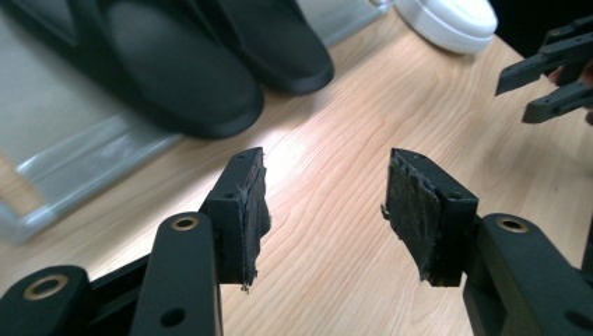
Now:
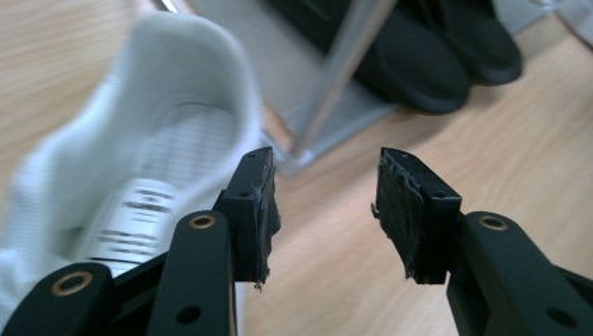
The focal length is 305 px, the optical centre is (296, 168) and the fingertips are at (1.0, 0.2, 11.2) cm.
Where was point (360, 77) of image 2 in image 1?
[136, 108]
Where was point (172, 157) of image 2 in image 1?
out of view
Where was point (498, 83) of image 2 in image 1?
[308, 91]
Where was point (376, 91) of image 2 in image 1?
[155, 120]
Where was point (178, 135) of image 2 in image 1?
out of view
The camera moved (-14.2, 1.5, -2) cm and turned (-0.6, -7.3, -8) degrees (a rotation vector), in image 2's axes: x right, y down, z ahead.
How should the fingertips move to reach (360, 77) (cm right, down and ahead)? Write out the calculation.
Match in image 1: (136, 108)
Lens distortion: small
With the camera's turn undone = (136, 108) rotated by (0.6, 7.3, 8) degrees = (192, 90)
Shift in x = 192 − 360 = -168 px
Pixels from centre = 192 − 296 = -104 px
Depth = (focal length × move right − pixels from centre × move ahead) ÷ shift = (305 × (-14.2) − (-104) × (-2)) ÷ (-168) = (-4331 − 208) ÷ (-168) = -4539 ÷ (-168) = 27.0 cm
Right of the camera = (x − centre x) × depth ÷ focal length = (360 − 296) × 27.0 ÷ 305 = 5.7 cm
Down from the camera = (y − centre y) × depth ÷ focal length = (77 − 168) × 27.0 ÷ 305 = -8.1 cm
From the fingertips = (right, down, depth) − fingertips = (5.7, -8.1, 27.0) − (1.0, 0.2, 11.2) = (4.7, -8.3, 15.8) cm
Would the fingertips close on that exact spot? no
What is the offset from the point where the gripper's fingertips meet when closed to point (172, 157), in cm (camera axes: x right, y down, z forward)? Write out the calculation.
Match in image 1: out of view, so can't triangulate
Depth ≈ 19.6 cm
Right of the camera = (x − centre x) × depth ÷ focal length = (172 − 296) × 19.6 ÷ 305 = -8.0 cm
Down from the camera = (y − centre y) × depth ÷ focal length = (157 − 168) × 19.6 ÷ 305 = -0.7 cm
From the fingertips = (right, down, depth) − fingertips = (-8.0, -0.7, 19.6) − (1.0, 0.2, 11.2) = (-9.0, -0.9, 8.4) cm
Would the fingertips close on that exact spot? no
